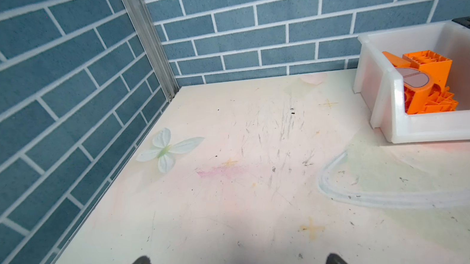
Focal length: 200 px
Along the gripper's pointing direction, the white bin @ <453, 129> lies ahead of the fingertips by 13.7 centimeters.
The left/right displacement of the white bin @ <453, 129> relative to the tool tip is 23.3 centimeters to the right.
